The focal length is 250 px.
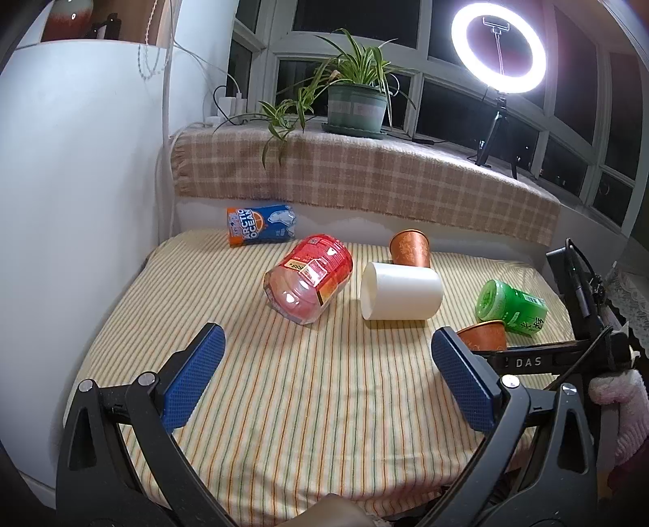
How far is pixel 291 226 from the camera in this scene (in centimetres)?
44.3

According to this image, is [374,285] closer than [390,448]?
No

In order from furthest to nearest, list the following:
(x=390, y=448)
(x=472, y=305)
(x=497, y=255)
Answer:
(x=497, y=255) → (x=472, y=305) → (x=390, y=448)

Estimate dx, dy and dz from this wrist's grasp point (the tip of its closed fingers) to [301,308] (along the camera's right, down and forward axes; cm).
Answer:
(-2.8, 2.4, 14.8)

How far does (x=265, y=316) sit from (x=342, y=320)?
97 millimetres

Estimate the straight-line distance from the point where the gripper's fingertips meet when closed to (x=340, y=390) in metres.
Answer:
0.138

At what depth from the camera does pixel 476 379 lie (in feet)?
0.217

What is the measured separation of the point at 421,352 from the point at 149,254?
1.659 feet

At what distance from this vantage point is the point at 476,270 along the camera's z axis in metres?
0.449

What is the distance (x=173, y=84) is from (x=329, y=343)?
0.550 metres

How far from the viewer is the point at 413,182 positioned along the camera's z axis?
43.0 cm

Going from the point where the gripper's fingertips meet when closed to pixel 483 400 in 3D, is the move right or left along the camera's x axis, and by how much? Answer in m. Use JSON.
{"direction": "right", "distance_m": 0.051}

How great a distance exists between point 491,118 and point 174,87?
1.404m

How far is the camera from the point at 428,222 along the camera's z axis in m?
0.474

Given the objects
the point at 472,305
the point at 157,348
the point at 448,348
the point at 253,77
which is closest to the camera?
the point at 448,348

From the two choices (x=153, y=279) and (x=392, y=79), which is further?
(x=392, y=79)

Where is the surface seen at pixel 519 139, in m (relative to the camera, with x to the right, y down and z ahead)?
(1.127, -0.683, 1.002)

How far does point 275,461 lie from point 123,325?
0.256 m

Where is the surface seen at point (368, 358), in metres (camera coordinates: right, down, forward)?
(0.049, 0.115, 0.263)

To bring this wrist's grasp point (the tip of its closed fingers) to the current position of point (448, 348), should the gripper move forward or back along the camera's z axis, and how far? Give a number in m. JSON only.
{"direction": "back", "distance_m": 0.042}

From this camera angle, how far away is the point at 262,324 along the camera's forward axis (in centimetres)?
28.8

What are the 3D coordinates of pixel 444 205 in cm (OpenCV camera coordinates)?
(23.6, -10.2, 45.2)

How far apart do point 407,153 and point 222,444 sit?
491mm

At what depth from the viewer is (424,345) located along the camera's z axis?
11.12 inches

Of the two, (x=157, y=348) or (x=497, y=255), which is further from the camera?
(x=497, y=255)

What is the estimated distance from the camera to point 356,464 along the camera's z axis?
158 millimetres

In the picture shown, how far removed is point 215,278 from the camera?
0.349 m
